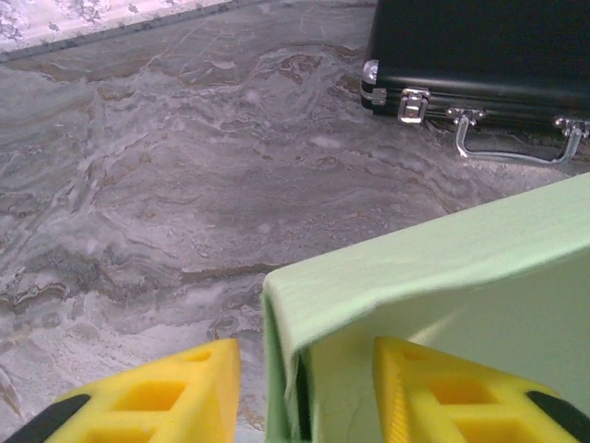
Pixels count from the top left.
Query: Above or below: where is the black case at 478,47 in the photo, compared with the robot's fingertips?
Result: Above
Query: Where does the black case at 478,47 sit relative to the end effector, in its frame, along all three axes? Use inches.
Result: Right: 6.3 inches, up: 2.9 inches and forward: 11.8 inches
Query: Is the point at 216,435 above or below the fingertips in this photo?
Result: Below
